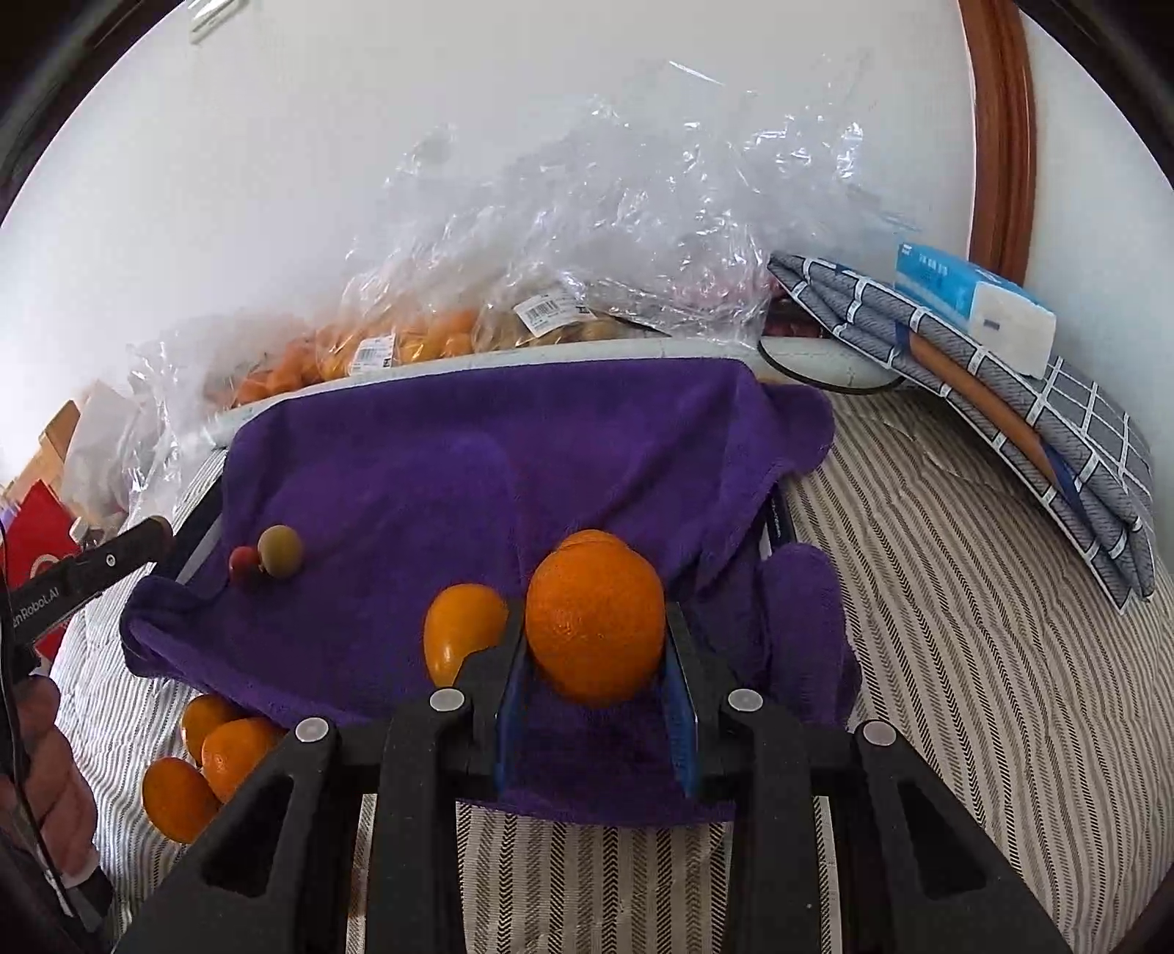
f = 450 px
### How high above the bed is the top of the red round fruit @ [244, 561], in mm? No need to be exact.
Its top is 25 millimeters up.

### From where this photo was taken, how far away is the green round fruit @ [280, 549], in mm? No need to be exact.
It's about 186 millimeters away.

